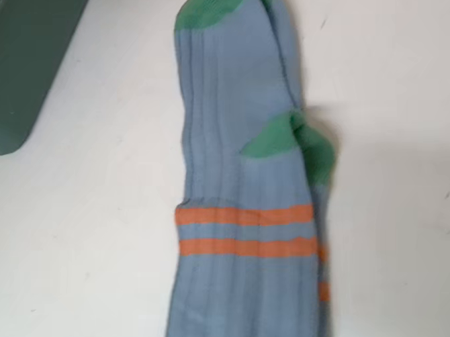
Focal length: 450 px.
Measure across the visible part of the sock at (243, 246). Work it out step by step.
Real size ≈ 8.9 cm
Edges: (181, 244), (318, 250)
Size in the image = √((318 − 181)² + (250 − 244)²) = 137 px
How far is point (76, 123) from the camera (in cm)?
39.4
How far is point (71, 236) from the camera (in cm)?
34.5
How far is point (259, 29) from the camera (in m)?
0.341
